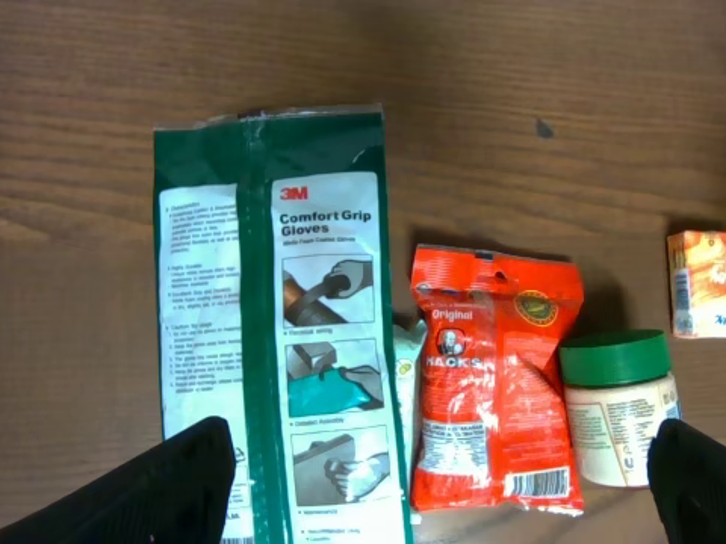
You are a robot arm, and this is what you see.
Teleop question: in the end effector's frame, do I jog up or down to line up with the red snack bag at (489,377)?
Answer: down
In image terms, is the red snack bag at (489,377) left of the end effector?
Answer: no
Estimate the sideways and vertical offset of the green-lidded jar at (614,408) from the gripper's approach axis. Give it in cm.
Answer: 10.1 to the right, 12.0 down
